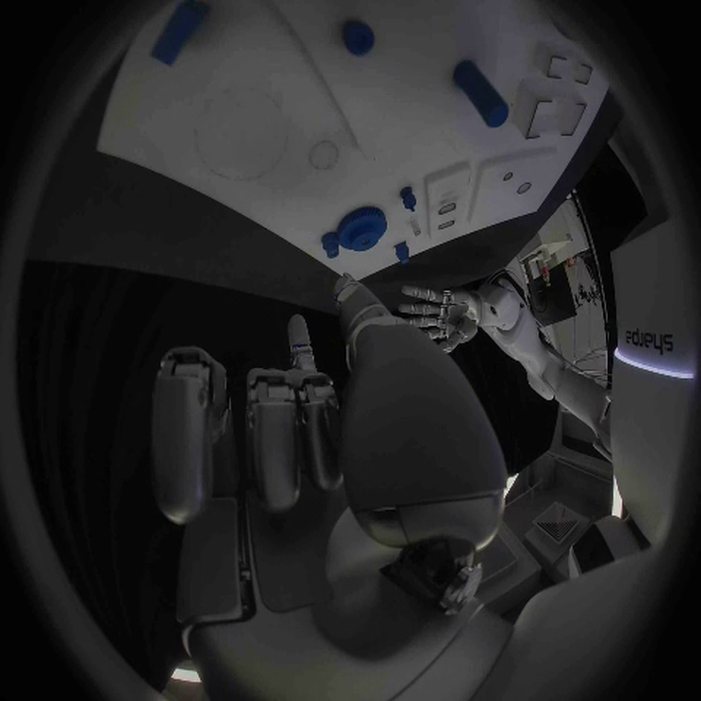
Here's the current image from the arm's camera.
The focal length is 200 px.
> Tell me the distance from the camera to point column 421, row 273.
about 442 millimeters
> what depth is point column 451, row 249 at
about 345 millimeters
> Distance of point column 500, row 311 from the lens?
about 334 millimeters
> Quick one: depth of point column 390, row 270?
about 384 millimeters
> Can you tell me whether point column 427, row 319 or point column 295, row 171 is closer to the camera?
point column 295, row 171
> Depth to point column 446, row 162, please.
about 147 millimeters
> Compute the norm of the vector from point column 500, row 311 to point column 390, row 270.
about 244 millimeters
